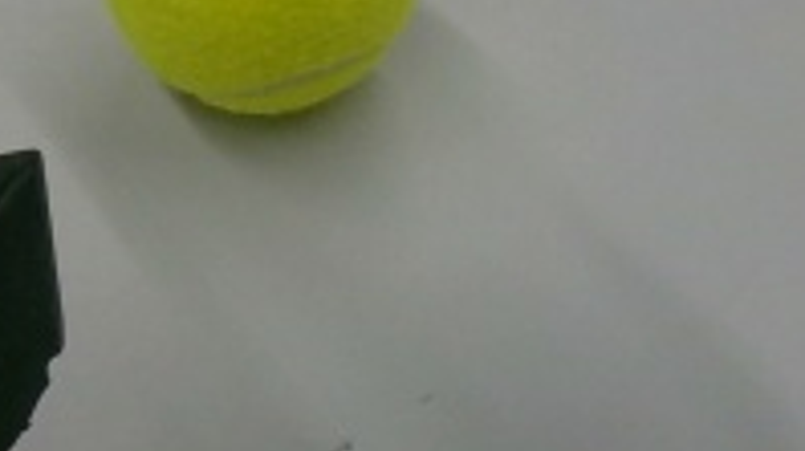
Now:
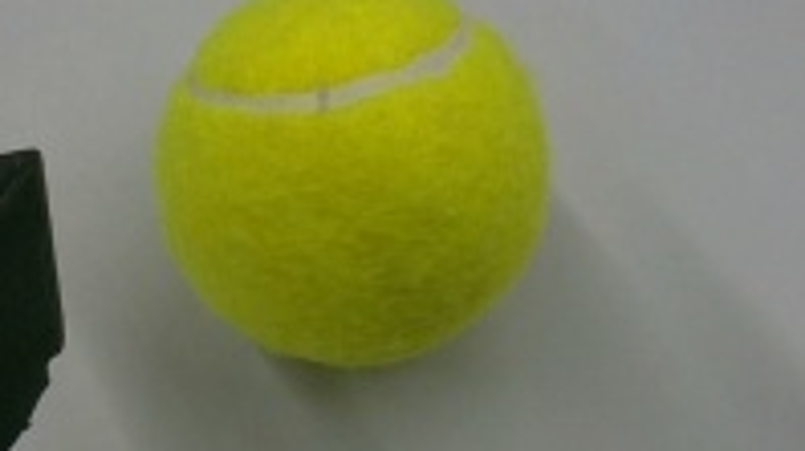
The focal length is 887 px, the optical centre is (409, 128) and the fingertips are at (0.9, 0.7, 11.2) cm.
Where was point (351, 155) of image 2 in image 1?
out of view
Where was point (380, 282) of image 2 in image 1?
out of view
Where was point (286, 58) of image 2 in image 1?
out of view
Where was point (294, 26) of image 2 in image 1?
out of view
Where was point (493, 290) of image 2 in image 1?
[378, 18]
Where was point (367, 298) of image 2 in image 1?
[273, 10]
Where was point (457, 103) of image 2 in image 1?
out of view
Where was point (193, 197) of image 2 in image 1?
out of view
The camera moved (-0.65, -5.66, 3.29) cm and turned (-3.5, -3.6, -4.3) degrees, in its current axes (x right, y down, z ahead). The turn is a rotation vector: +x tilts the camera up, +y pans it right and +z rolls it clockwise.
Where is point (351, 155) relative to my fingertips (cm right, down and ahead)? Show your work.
Match in image 1: out of view, so can't triangulate
Estimated depth ≈ 12.1 cm
Right of the camera = (x - centre x) × depth / focal length = (351 - 409) × 12.1 / 887 = -0.8 cm
Down from the camera = (y - centre y) × depth / focal length = (155 - 128) × 12.1 / 887 = 0.4 cm
From the fingertips = (right, down, depth) - fingertips = (-0.8, 0.4, 12.1) - (0.9, 0.7, 11.2) = (-1.7, -0.3, 0.9) cm
Between the fingers? maybe
